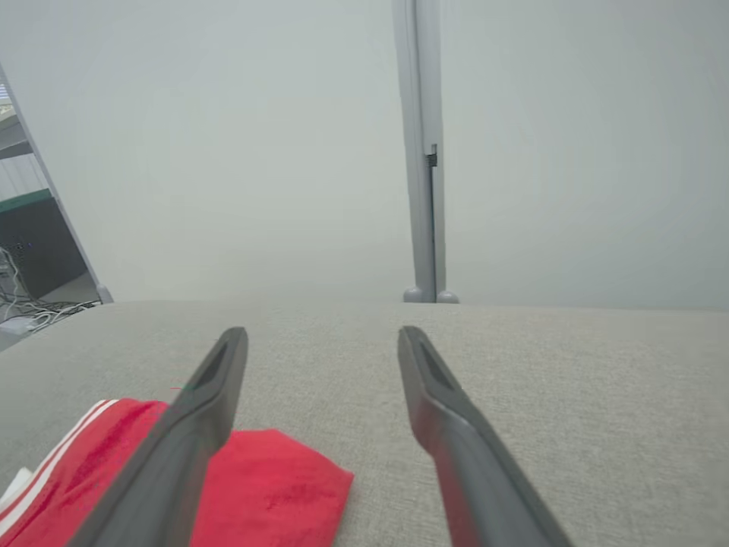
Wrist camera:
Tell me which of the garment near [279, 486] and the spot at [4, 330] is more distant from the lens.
My answer is the spot at [4, 330].

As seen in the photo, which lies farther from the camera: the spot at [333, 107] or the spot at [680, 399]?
It's the spot at [333, 107].

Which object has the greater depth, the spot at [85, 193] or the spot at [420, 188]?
The spot at [85, 193] is farther.

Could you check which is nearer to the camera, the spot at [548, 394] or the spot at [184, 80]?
It looks like the spot at [548, 394] is nearer.

